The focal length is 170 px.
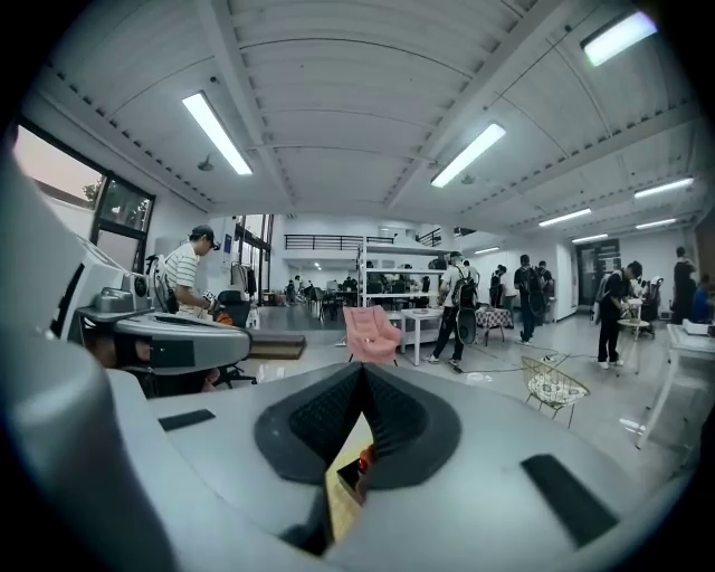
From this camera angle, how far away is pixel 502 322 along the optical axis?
262.9 centimetres

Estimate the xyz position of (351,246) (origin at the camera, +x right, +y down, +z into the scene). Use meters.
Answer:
(-0.331, -1.043, 5.075)

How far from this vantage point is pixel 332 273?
560.0 cm

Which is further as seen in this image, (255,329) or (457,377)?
(255,329)

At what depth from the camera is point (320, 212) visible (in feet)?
10.932

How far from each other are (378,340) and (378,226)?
13.170 ft

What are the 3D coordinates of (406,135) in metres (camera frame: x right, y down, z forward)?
(0.516, -1.706, 1.596)

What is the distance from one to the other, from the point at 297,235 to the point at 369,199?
272.9 cm

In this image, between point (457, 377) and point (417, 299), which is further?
point (417, 299)

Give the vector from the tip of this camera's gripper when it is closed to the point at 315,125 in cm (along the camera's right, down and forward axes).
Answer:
(-51.1, -177.4, 134.2)

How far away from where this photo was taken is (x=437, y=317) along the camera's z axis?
7.357 ft

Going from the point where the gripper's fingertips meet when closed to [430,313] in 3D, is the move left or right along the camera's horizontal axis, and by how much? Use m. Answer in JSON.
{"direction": "right", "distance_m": 1.021}

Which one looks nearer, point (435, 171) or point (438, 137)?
point (438, 137)

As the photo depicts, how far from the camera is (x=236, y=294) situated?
6.087 feet

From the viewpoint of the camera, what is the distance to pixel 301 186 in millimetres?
2694

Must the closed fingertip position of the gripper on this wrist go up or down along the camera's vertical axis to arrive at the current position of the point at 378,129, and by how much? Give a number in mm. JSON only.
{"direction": "up", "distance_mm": 1769}

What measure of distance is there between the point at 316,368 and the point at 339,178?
9.745 feet

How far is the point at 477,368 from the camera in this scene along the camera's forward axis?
6.317ft

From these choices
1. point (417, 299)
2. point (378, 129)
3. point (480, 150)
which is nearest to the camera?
point (480, 150)

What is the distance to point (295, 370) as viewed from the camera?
210.8cm

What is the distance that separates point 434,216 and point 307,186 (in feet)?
9.057

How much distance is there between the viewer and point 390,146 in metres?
1.807

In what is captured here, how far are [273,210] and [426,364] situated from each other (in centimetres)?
394.5

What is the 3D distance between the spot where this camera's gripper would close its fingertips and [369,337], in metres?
2.322

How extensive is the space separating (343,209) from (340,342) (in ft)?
8.831

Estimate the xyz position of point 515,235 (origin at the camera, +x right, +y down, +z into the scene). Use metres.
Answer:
(4.288, -1.269, 3.678)

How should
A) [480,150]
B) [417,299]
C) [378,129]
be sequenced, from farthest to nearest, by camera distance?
[417,299], [378,129], [480,150]
